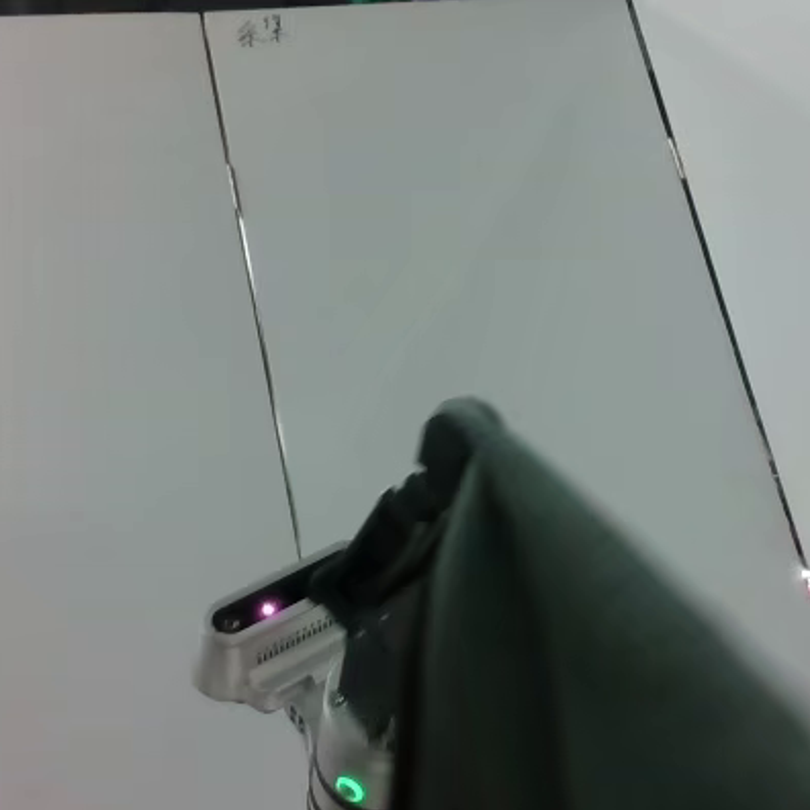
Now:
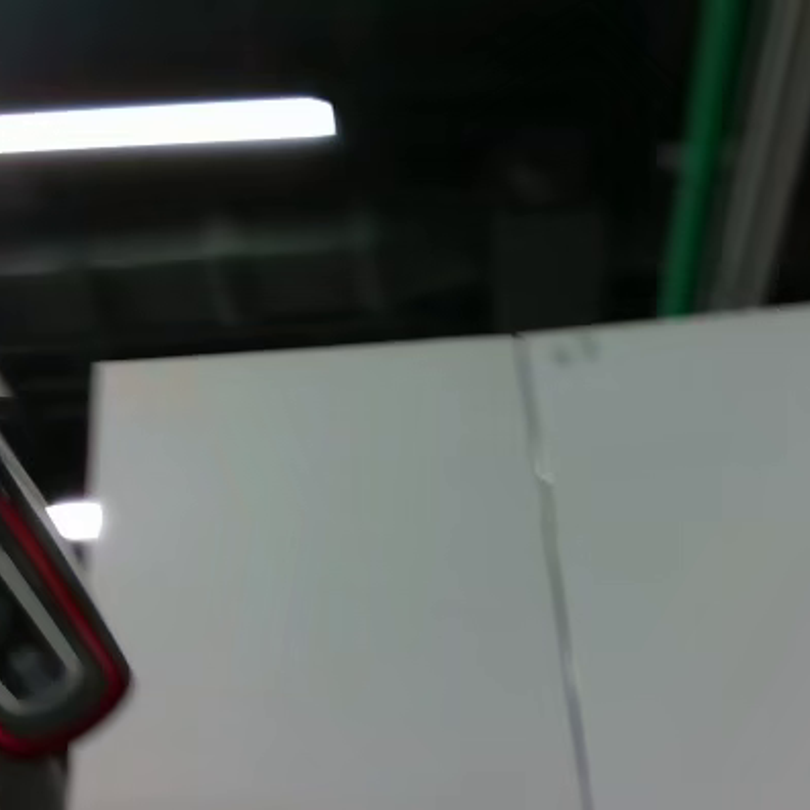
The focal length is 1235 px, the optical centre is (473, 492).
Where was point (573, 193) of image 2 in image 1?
out of view
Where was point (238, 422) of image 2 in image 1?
out of view
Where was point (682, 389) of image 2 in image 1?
[376, 75]
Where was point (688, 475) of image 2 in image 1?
[384, 163]
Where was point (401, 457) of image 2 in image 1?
[78, 137]
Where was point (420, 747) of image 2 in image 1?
[119, 434]
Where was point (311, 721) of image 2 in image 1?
out of view
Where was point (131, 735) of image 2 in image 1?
out of view
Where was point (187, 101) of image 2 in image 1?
out of view
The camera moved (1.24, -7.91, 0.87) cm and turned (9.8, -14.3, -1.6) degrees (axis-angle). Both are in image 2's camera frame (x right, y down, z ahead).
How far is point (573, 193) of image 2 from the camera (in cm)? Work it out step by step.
Same point in image 1: out of view, so can't triangulate
Depth by eye ≈ 263.0 cm
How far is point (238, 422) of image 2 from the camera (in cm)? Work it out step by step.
Same point in image 1: out of view, so can't triangulate
Depth by eye ≈ 107.9 cm
